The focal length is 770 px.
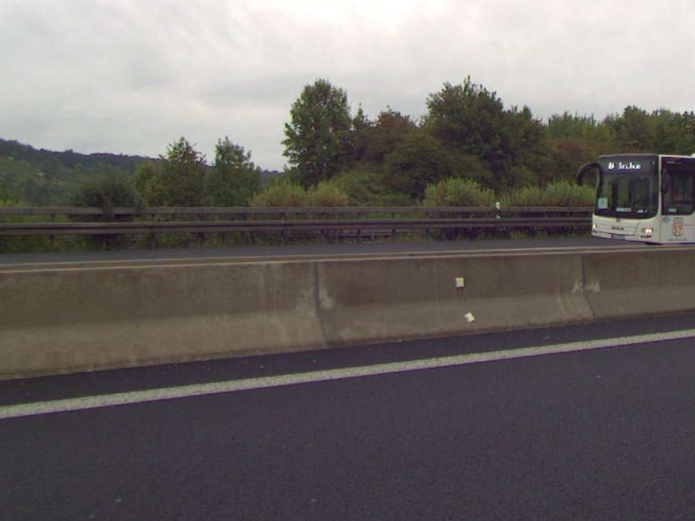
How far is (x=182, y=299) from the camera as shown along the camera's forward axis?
23.1 ft

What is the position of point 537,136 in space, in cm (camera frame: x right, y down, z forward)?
(1544, -968, 6143)

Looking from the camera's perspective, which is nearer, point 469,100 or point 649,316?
point 649,316

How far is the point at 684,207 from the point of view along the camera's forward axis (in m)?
22.2

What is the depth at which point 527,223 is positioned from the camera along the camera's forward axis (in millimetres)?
29413

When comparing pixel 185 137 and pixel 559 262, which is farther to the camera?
pixel 185 137

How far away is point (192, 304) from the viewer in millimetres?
7087

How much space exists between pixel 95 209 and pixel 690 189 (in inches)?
687

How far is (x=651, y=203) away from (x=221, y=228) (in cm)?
1318

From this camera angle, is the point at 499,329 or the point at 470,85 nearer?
the point at 499,329

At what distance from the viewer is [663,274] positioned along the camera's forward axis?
9.95 m

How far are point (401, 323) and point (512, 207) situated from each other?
21569 mm

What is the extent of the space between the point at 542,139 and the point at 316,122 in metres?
18.7

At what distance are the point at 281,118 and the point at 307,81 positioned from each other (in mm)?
3505

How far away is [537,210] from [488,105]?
31.0 m

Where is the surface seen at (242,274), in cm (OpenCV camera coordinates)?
(-97, 11, 728)

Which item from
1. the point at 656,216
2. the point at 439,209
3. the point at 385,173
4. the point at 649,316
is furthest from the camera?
the point at 385,173

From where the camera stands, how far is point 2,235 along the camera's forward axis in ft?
70.1

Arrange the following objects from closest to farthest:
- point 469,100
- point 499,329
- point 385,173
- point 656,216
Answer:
point 499,329 < point 656,216 < point 385,173 < point 469,100

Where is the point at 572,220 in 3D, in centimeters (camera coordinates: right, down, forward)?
(898, -154, 3036)

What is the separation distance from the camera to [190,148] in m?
57.1

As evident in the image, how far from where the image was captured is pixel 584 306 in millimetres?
9097

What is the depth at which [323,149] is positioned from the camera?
59.2m
